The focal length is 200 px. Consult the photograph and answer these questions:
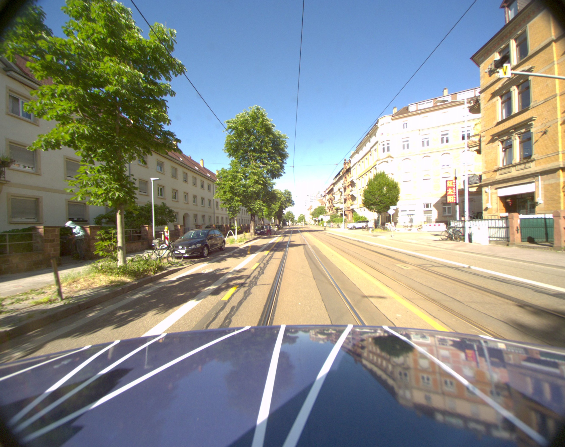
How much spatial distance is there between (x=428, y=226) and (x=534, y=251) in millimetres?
20739

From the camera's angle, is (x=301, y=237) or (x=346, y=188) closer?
(x=301, y=237)

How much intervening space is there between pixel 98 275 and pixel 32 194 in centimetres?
1197

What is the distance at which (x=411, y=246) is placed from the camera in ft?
42.7

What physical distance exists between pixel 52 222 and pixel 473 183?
1289 inches

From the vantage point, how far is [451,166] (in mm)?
31793

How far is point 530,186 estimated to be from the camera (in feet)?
45.0

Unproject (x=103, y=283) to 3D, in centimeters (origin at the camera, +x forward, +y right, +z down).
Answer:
(555, -504, 162)

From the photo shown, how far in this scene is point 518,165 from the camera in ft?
47.1

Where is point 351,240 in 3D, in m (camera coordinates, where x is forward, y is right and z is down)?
(18.10, 6.18, 1.33)

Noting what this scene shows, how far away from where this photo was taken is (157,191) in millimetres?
22470

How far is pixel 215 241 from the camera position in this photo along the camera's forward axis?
11460mm

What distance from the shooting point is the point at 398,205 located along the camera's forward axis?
3487cm

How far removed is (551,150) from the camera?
12602 mm

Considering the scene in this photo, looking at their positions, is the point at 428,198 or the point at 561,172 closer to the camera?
the point at 561,172

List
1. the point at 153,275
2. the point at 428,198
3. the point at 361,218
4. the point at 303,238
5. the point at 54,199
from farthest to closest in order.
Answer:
1. the point at 361,218
2. the point at 428,198
3. the point at 303,238
4. the point at 54,199
5. the point at 153,275

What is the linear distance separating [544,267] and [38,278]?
55.2ft

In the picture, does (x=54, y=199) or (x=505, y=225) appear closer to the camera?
(x=505, y=225)

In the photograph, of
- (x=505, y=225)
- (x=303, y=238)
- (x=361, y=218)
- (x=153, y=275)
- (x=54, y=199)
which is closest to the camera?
(x=153, y=275)

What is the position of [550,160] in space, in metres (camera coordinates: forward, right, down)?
(12.63, 17.02, -4.17)

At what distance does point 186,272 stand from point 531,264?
41.0ft

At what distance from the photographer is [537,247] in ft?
30.6

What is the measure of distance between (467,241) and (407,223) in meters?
24.7
